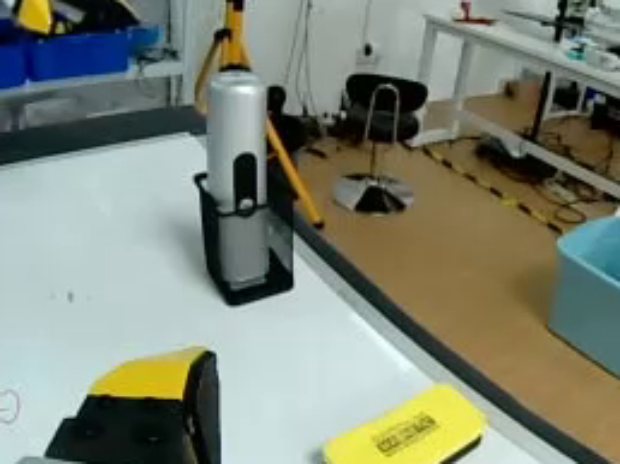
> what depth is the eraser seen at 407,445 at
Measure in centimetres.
30.5 cm
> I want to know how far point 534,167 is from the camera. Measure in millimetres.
2583 mm
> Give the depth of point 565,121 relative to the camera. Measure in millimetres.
3385 mm
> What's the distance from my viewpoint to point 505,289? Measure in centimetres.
169.7 cm
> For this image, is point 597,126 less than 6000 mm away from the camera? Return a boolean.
true
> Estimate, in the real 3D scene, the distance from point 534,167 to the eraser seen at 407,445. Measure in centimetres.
261.2 cm
